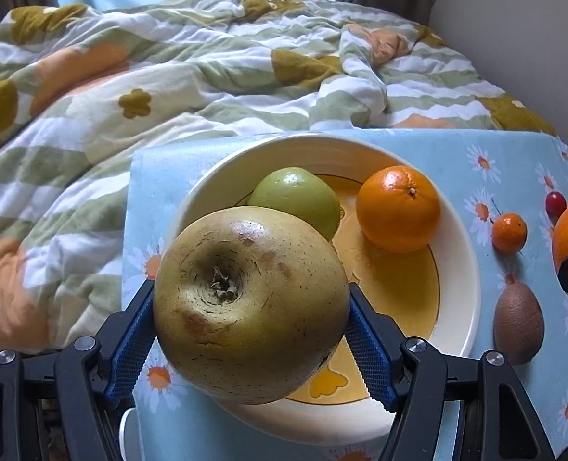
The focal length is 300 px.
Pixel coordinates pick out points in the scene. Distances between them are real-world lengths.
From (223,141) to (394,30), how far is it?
92.4 centimetres

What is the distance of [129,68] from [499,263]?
0.758 meters

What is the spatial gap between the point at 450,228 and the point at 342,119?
0.300 meters

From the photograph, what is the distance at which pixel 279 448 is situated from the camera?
0.139m

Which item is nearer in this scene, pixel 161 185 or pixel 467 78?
pixel 161 185

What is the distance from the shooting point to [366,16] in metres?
0.888

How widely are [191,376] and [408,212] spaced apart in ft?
0.474

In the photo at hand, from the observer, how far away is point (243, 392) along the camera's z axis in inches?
3.02

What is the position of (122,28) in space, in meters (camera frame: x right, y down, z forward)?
(-0.362, -0.464, 0.490)

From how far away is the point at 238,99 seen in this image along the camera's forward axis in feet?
1.793

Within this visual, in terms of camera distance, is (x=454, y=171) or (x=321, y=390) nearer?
(x=321, y=390)

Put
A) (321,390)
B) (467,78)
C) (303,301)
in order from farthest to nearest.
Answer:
(467,78) > (321,390) > (303,301)

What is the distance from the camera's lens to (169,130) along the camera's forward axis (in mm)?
491

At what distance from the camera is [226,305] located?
7.6 cm

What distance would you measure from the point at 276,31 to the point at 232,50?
0.849 feet

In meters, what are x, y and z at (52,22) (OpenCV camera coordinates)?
(-0.595, -0.542, 0.449)

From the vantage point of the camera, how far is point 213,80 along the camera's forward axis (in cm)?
53.7

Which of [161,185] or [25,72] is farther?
[25,72]

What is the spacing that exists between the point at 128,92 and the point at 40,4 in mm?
916

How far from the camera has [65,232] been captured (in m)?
0.348

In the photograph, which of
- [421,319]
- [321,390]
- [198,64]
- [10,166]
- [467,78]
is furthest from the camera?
[467,78]

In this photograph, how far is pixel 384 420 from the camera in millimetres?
124

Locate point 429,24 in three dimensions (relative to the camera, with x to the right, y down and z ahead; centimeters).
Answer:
(74.1, -96.2, 104.6)
